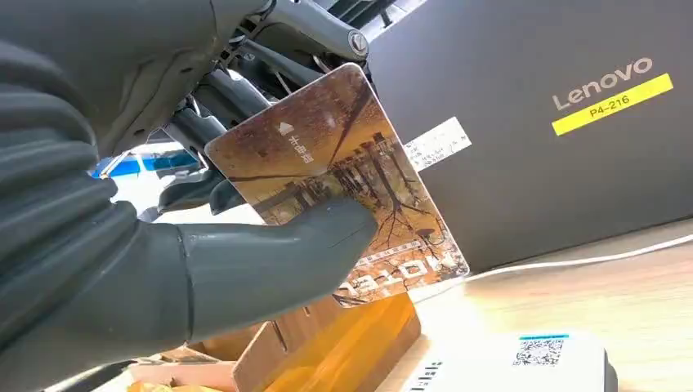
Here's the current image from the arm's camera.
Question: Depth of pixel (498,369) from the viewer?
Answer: 13.7 centimeters

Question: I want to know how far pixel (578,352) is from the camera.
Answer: 12.5 centimeters

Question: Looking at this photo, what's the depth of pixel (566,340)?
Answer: 13.5 centimeters

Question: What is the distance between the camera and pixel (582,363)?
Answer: 12.0 centimeters

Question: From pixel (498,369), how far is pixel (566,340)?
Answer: 2.8 centimeters

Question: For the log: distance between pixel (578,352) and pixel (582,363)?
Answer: 0.6 centimeters

